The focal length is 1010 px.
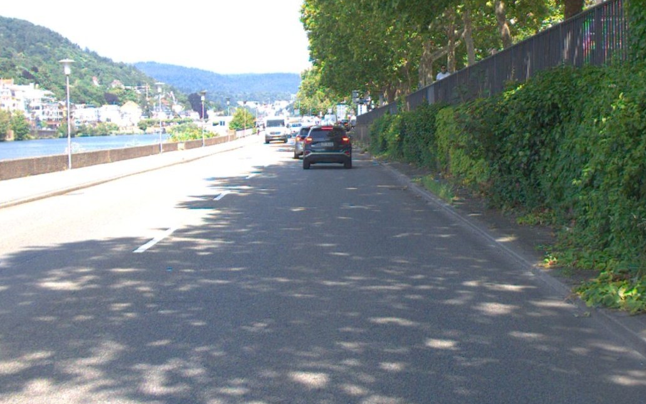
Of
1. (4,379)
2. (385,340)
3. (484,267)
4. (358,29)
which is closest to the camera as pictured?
(4,379)

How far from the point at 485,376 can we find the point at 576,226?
7020 millimetres

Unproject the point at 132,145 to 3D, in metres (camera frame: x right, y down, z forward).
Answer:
(-10.82, -3.08, 57.57)

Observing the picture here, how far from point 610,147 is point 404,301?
8.21 feet

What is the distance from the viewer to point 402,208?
1908 centimetres

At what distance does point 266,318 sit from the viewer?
8.12m

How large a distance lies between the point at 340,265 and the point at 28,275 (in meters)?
3.30

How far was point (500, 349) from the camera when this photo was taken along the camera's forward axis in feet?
23.2

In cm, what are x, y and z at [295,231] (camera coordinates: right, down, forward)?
(-40, 41, 1476)

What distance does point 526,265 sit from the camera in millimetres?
10974

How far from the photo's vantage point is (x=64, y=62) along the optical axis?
38.4 metres

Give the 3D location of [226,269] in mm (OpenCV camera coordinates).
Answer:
(-1034, 683, 10952)

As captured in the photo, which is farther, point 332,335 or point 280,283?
point 280,283

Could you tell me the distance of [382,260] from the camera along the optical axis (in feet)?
38.2

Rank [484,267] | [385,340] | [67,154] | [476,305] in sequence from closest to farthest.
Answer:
[385,340] < [476,305] < [484,267] < [67,154]

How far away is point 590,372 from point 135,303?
414 centimetres

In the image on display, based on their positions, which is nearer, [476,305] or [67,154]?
[476,305]

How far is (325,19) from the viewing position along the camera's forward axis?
64.2 m

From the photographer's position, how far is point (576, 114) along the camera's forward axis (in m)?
12.6

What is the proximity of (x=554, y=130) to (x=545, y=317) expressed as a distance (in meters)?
5.96

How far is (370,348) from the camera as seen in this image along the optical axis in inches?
282

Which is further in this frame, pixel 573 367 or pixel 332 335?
pixel 332 335

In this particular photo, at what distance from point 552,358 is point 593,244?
15.4ft
